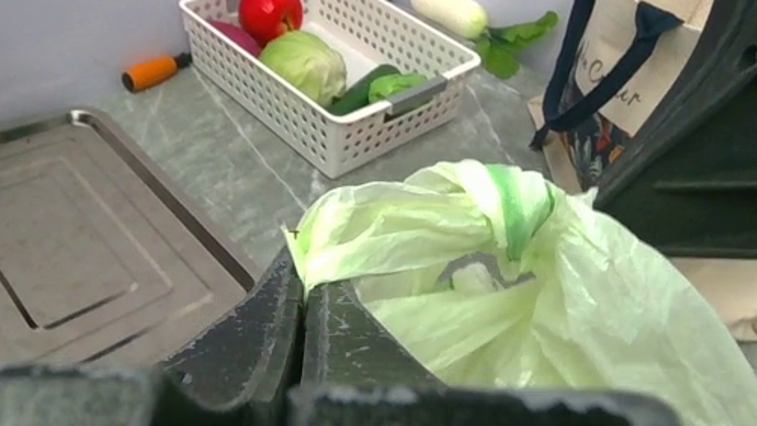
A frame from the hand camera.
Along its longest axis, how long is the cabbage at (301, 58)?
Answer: 0.089 m.
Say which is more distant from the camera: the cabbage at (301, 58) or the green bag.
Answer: The cabbage.
